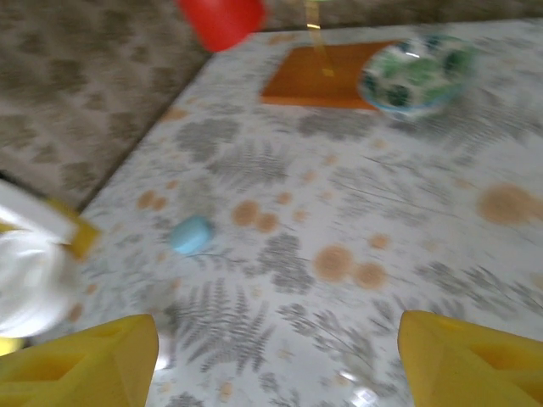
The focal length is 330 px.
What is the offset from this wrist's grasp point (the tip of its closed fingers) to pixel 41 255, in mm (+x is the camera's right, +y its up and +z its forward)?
(-98, 14, 42)

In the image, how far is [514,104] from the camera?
0.36 metres

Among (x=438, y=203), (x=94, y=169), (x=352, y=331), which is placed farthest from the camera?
(x=94, y=169)

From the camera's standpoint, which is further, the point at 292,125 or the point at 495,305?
the point at 292,125

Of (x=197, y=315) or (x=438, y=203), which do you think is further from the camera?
(x=197, y=315)

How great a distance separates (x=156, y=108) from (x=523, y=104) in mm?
694

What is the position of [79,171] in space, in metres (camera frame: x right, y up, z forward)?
(-0.407, 0.066, 0.687)

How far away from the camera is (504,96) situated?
14.59 inches

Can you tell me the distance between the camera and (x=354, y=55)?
1.647 ft

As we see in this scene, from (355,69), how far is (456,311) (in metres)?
0.35

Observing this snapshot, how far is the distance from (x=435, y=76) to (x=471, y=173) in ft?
0.47

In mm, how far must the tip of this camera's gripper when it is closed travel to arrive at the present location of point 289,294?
271

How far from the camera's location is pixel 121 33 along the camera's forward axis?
67.1 centimetres

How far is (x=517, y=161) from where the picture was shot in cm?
32.5

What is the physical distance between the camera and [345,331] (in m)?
0.31

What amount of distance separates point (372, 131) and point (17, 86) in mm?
607

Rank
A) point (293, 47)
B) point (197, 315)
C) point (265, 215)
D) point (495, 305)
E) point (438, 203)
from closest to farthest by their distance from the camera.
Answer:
point (495, 305) → point (438, 203) → point (197, 315) → point (265, 215) → point (293, 47)

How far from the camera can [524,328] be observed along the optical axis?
0.834ft

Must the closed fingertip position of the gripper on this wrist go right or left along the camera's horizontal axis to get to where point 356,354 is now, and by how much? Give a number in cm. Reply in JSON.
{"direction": "right", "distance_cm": 7.3}

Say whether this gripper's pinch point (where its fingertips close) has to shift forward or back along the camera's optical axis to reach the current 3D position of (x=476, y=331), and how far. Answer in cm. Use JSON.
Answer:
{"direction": "back", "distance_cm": 1.8}

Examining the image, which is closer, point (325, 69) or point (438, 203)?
point (438, 203)

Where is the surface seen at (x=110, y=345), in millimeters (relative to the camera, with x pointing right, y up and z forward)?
(-36, -31, 72)

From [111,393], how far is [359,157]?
0.39 meters

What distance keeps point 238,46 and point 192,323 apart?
0.59 meters

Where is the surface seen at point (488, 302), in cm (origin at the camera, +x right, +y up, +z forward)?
(17.9, -8.3, 27.4)

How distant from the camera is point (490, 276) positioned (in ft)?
0.93

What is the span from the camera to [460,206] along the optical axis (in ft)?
1.07
